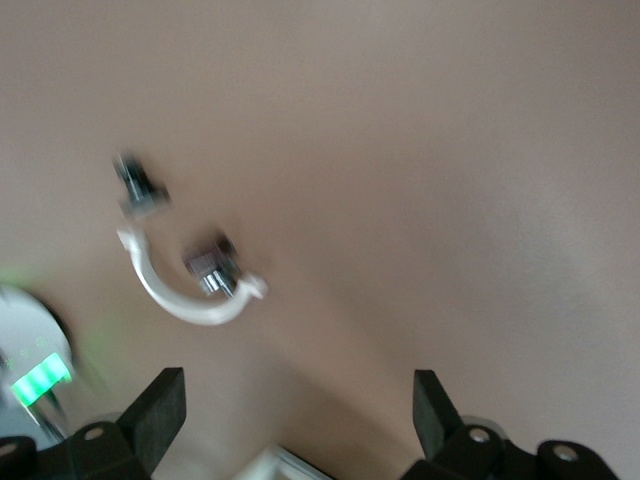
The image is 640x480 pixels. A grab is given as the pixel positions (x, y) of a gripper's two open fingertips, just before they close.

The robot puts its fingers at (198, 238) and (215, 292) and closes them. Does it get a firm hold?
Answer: Yes

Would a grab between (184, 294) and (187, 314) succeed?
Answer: Yes

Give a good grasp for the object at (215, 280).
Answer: [[181, 244], [220, 294]]

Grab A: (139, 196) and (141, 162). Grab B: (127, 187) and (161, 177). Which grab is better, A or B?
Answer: B

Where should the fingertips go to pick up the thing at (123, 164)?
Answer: [[122, 147], [156, 211]]

